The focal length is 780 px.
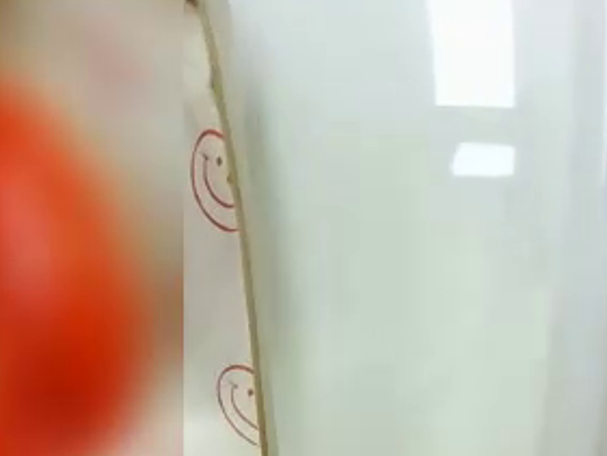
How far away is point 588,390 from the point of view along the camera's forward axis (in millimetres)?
178

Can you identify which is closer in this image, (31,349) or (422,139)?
(31,349)

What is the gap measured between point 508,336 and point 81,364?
0.100m

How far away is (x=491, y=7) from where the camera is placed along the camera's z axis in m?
0.172

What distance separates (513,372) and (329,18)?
0.094 m

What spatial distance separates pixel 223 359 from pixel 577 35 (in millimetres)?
107

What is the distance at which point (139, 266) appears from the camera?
0.454ft

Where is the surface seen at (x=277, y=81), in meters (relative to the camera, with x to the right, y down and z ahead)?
(-0.006, -0.035, 0.182)

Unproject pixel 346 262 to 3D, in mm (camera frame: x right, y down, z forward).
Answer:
(10, 8, 186)

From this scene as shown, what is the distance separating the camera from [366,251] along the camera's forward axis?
0.606ft

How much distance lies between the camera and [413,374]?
0.187 metres

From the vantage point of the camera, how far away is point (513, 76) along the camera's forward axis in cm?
17.4

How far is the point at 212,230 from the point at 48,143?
0.034m

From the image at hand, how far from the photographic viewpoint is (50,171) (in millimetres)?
135

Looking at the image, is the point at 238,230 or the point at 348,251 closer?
the point at 238,230

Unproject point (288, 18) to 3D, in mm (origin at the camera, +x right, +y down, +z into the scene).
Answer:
(-3, -49, 180)

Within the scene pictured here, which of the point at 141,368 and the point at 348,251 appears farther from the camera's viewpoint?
the point at 348,251

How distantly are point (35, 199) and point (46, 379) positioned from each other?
3.4 cm

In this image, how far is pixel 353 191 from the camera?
18.3 cm

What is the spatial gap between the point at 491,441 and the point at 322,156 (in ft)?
0.266

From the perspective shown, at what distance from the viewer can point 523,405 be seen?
18.3 centimetres
